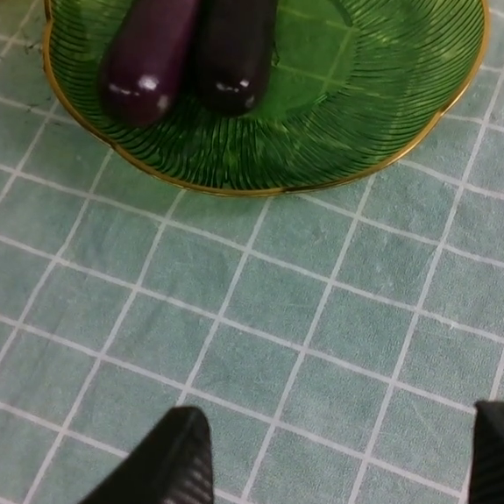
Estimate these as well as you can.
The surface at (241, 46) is 0.04 metres above the work surface.
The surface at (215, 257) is 0.00 metres above the work surface.
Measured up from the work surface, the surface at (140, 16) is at 0.04 metres.
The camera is 0.39 metres above the work surface.
